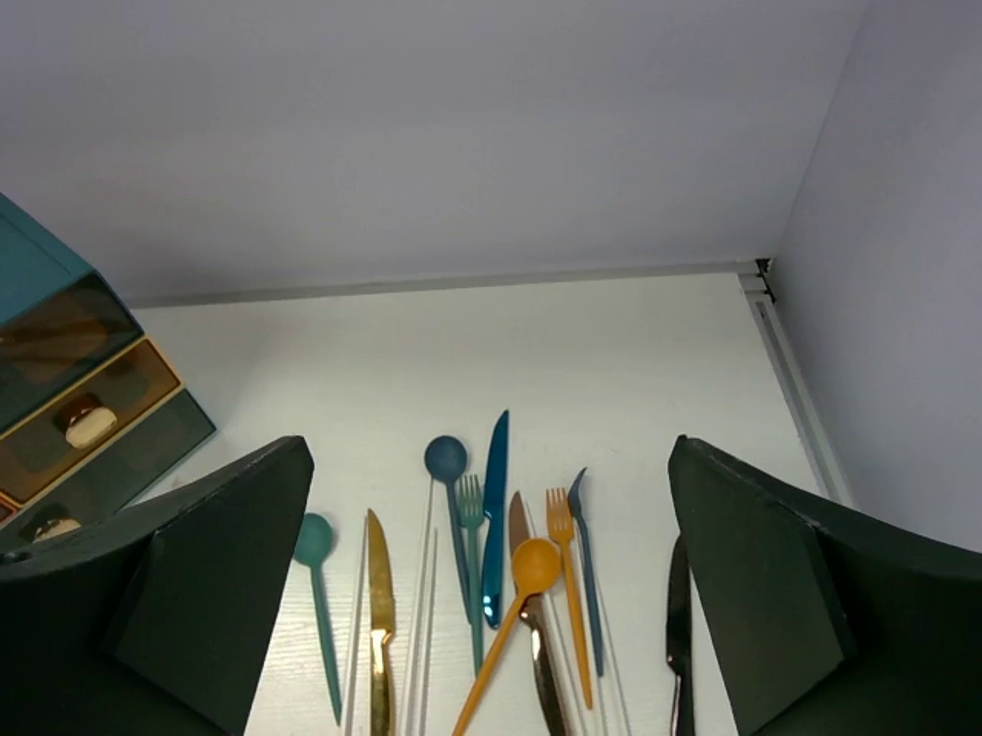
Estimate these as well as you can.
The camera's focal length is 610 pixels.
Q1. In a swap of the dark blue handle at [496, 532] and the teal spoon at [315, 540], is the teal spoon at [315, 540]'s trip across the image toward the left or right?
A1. Right

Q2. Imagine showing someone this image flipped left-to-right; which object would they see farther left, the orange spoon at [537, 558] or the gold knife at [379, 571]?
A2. The orange spoon

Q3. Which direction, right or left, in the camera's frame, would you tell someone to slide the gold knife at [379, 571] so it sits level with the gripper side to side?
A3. Right

